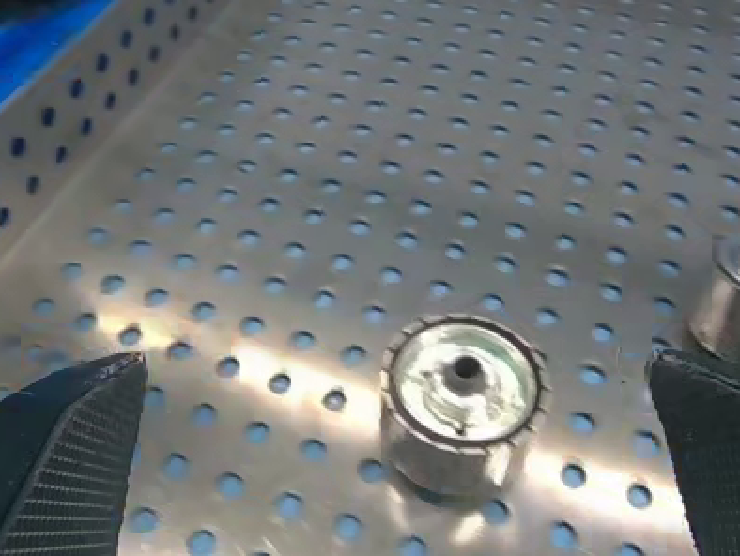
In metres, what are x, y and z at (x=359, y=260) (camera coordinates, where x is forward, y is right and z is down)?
(0.252, -0.004, -0.006)

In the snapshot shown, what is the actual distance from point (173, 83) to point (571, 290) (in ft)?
0.605

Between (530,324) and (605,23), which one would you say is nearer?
(530,324)

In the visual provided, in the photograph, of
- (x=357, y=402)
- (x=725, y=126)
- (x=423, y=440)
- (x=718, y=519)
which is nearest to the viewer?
(x=718, y=519)

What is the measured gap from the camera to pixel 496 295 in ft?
0.804

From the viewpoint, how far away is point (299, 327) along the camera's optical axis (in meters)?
0.233

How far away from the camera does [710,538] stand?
0.293 ft

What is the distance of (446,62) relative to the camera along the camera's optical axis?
1.078 feet

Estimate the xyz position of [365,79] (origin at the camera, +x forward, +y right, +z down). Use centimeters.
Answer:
(31.9, -0.3, -8.4)

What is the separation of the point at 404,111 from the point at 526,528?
17.5 cm

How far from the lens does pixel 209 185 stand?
0.893 feet

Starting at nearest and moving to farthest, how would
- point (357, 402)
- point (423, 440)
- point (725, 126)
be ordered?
1. point (423, 440)
2. point (357, 402)
3. point (725, 126)

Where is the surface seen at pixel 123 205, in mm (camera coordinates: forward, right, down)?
(266, -90, -26)

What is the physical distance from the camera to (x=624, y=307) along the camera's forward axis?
0.244 meters

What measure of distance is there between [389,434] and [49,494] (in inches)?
5.10

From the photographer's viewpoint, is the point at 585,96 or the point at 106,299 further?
the point at 585,96

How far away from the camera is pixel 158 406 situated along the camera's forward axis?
211 millimetres

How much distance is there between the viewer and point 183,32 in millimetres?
322

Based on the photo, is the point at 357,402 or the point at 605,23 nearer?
the point at 357,402

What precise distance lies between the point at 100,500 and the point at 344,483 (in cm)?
12.3

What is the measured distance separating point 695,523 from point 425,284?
0.158 m

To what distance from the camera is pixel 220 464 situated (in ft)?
0.658

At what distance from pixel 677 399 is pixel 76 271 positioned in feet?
0.659
